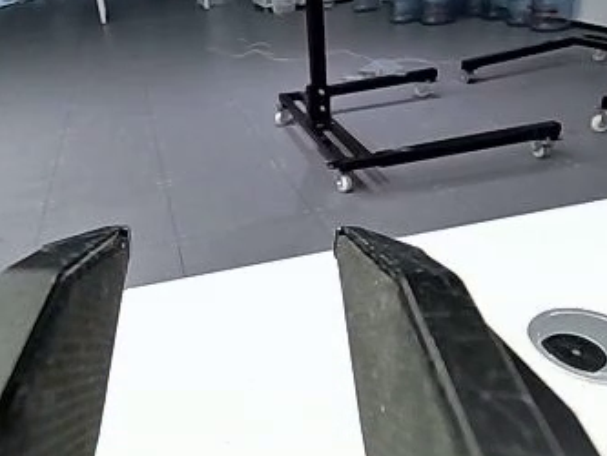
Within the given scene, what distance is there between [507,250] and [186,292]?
0.636 ft

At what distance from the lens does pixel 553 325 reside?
298mm

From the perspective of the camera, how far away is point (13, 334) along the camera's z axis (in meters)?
0.061

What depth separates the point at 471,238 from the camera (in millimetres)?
360

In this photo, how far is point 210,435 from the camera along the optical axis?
0.247 m

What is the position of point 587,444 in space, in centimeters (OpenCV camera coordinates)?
(2.8, 2.1, 6.0)

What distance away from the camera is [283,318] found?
30.6 cm

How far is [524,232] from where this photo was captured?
14.33 inches

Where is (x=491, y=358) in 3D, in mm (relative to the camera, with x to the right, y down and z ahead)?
(21, 14, 65)

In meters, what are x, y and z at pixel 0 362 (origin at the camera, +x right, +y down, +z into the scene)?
(-0.033, 0.014, 0.057)

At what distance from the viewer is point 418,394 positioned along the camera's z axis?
0.066 meters

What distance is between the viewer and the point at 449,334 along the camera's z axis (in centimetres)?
6.7

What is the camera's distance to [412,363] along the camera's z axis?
0.068 m
